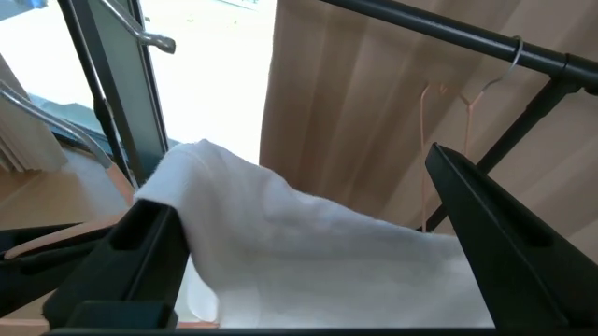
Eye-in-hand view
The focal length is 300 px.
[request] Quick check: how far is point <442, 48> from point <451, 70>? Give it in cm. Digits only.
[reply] 4.5
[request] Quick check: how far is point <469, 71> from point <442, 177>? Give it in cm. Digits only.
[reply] 46.6
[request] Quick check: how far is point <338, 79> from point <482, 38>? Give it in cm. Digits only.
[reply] 35.1
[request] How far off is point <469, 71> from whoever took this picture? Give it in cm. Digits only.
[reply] 53.2
